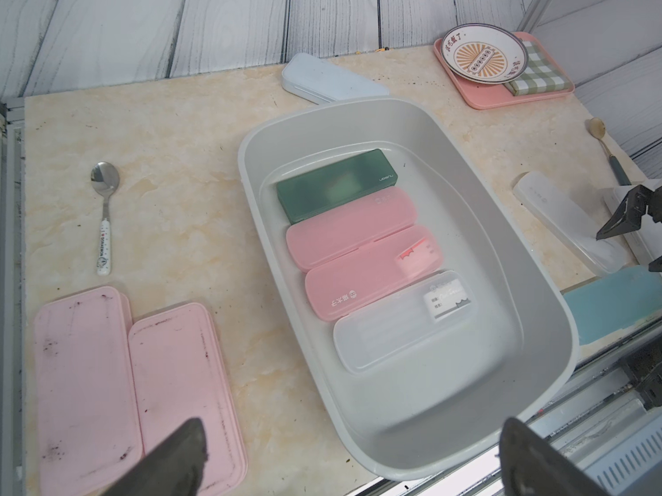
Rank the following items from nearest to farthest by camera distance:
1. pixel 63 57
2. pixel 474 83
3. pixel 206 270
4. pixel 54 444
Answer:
1. pixel 54 444
2. pixel 206 270
3. pixel 63 57
4. pixel 474 83

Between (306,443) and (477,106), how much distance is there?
2.149 feet

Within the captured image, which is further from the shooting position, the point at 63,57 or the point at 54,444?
the point at 63,57

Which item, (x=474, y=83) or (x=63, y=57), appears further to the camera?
(x=474, y=83)

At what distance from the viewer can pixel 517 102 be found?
64.2 centimetres

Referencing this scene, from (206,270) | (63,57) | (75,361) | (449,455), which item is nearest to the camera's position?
(449,455)

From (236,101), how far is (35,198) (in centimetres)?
33.0

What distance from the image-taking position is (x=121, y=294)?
0.379m

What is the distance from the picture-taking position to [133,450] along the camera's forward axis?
0.308 metres

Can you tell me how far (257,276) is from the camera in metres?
0.423

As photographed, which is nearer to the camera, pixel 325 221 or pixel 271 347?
pixel 271 347

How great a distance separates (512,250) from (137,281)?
0.510 metres

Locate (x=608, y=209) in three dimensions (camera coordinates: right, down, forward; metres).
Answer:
(0.523, -0.067, 0.540)

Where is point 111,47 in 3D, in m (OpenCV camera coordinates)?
(-0.354, -0.303, 0.509)

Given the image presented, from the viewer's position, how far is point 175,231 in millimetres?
440

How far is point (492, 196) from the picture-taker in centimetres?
41.0

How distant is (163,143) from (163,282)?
0.231m

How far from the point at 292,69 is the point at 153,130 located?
0.862 feet

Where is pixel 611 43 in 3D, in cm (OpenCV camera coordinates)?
(61.4, -41.9, 63.7)

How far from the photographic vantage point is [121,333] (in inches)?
13.91

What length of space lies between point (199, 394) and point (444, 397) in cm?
29.6

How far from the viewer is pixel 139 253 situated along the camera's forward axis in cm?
42.2

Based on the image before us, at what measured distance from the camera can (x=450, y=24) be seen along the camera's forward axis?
70.1 cm
